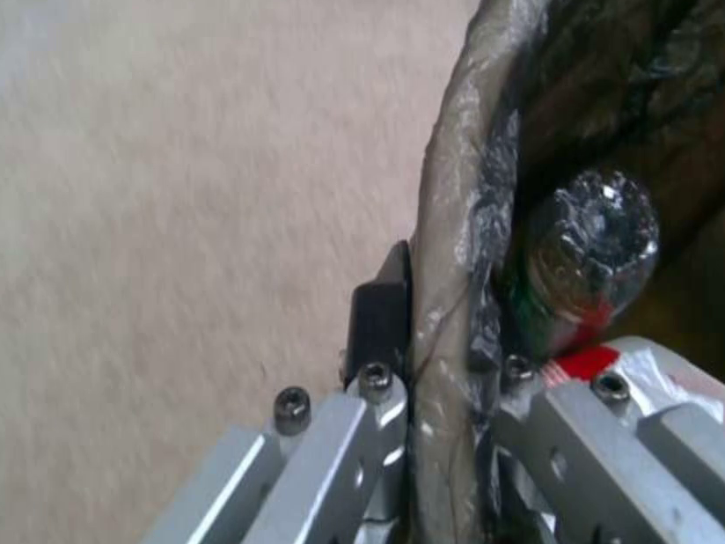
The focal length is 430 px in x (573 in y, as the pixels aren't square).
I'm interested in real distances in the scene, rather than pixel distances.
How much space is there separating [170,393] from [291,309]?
0.123 m

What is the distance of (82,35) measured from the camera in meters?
0.642

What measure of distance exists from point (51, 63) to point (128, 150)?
0.186 metres

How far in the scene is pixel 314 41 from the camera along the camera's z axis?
0.703m

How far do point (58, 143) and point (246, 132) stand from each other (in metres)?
0.217

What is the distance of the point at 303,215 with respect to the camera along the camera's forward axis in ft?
1.676

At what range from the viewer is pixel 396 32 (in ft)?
2.465

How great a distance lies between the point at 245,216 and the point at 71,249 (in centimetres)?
17.5

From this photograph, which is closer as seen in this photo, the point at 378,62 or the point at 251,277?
the point at 251,277

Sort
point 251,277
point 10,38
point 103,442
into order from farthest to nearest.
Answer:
1. point 10,38
2. point 251,277
3. point 103,442

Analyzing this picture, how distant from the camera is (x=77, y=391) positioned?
1.258ft

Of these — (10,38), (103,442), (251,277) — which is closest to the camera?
(103,442)

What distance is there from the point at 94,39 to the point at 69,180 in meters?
0.232

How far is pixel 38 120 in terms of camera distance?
54.4 cm

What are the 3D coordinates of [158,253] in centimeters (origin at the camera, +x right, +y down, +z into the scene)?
(-21.4, -1.4, 46.4)

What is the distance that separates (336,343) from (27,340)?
0.914ft

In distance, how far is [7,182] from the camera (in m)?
0.490

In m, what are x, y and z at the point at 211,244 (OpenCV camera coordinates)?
(-0.163, -0.023, 0.477)

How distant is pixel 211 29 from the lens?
27.01 inches

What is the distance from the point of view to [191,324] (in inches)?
16.79

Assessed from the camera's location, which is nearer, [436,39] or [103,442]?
[103,442]

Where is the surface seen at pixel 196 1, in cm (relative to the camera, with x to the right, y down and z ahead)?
(-27.7, -34.0, 72.4)
